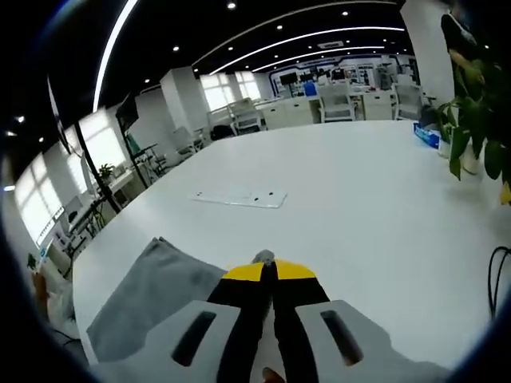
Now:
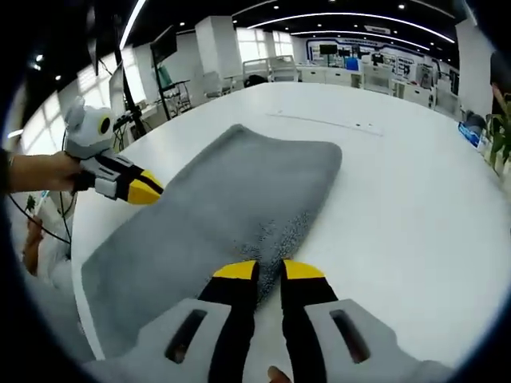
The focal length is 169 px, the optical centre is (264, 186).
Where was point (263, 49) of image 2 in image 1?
[229, 93]
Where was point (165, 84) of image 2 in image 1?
[135, 151]
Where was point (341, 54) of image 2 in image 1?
[304, 79]
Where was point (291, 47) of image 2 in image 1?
[255, 85]
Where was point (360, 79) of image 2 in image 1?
[319, 103]
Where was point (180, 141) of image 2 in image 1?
[130, 232]
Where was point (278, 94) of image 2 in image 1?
[213, 162]
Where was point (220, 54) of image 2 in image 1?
[187, 107]
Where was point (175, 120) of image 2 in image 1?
[135, 201]
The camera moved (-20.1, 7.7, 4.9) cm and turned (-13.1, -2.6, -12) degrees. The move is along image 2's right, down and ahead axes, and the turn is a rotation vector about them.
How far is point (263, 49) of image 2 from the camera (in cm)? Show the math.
Same point in image 1: (229, 93)
Lens distortion: too large to triangulate
Depth ~ 443.2 cm
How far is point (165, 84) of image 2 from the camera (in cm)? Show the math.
Same point in image 1: (135, 151)
Lens distortion: too large to triangulate
Depth ~ 133.9 cm
